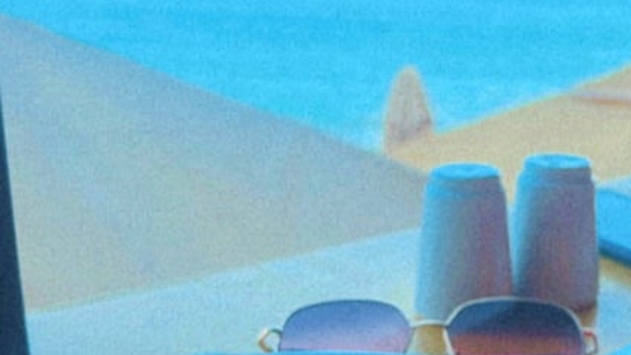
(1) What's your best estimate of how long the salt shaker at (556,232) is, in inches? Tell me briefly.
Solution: I make the salt shaker at (556,232) about 2.8 inches.
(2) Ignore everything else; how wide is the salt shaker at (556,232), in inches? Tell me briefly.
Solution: Probably around 1.6 inches.
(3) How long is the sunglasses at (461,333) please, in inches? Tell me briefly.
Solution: It comes to about 5.7 inches.
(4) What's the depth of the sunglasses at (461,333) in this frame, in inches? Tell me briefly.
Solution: That's 27.3 inches.
